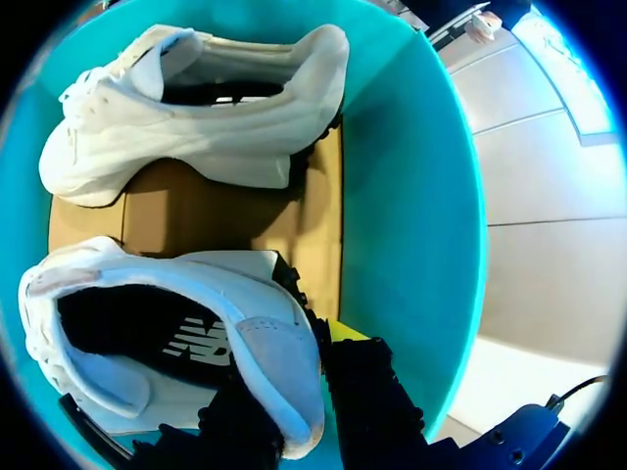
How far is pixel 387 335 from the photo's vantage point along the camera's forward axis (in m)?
0.124

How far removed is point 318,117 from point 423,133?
0.205ft

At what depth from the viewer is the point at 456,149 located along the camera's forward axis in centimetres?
7.8

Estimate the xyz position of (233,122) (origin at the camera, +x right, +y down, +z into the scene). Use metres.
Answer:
(-0.039, -0.058, 0.086)

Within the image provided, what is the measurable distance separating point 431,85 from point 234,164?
142mm

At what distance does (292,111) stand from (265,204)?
0.097m

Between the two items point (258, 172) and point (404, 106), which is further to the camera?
point (258, 172)

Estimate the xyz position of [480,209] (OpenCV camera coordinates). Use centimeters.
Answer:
(7.6, -1.4, 7.0)

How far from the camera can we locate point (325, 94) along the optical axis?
8.6 centimetres

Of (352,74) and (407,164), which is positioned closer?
(407,164)

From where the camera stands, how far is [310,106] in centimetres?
8.9

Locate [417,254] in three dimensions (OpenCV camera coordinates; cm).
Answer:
(6.0, 0.8, 10.6)

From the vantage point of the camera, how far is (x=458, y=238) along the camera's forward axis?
0.081m

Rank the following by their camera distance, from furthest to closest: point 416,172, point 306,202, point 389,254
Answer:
point 306,202, point 389,254, point 416,172

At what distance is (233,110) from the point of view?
0.078 meters

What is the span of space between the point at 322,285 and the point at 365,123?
15.1 centimetres

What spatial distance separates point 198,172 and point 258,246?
0.280 feet

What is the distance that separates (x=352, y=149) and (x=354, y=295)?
0.133 m

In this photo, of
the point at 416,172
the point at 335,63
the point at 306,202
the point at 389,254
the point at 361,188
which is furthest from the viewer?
the point at 306,202

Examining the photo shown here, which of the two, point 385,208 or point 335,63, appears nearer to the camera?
point 335,63

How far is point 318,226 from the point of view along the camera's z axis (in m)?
0.189

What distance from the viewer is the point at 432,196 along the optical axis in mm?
96

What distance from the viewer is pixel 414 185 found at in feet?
0.356
